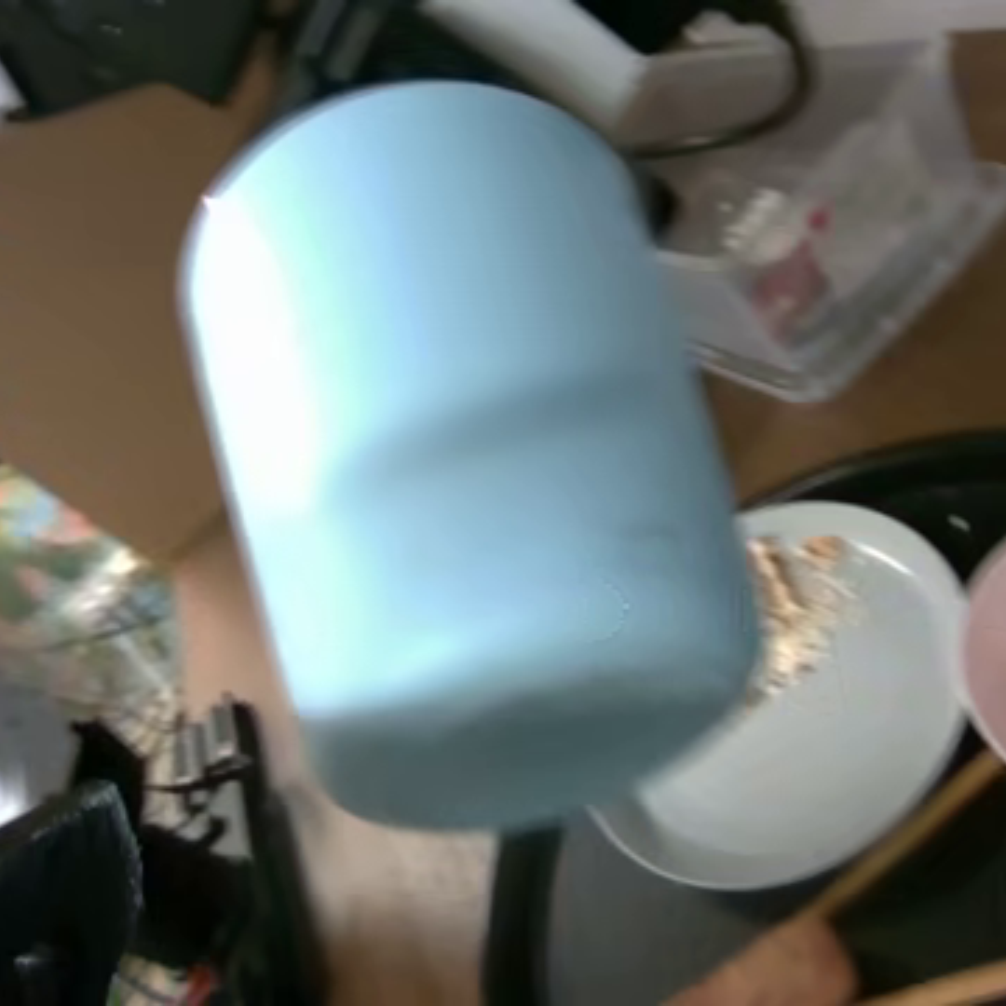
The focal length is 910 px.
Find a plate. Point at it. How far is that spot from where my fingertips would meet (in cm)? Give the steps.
Where the fingertips would meet: pixel (557, 834), depth: about 9.5 cm
Plate: pixel (811, 769), depth: about 37.5 cm
Forward = object depth - fingertip depth = 37.5 - 9.5 = 28.0 cm
Right of the fingertips: about 10.5 cm
Down from the fingertips: about 7.7 cm
Total distance = sqrt(forward^2 + right^2 + down^2) = sqrt(28.0^2 + 10.5^2 + 7.7^2) = 30.9 cm
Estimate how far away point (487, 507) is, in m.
0.11
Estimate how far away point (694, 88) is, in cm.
20.5
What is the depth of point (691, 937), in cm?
36.2
